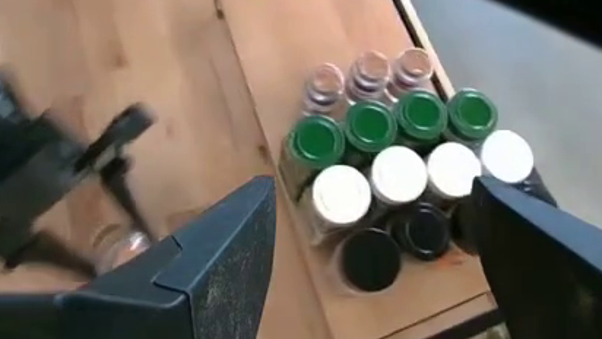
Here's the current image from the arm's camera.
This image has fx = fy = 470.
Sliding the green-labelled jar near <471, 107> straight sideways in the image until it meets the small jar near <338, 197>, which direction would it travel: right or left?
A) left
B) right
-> A
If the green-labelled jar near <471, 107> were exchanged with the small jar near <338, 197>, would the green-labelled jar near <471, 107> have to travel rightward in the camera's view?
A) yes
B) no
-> B
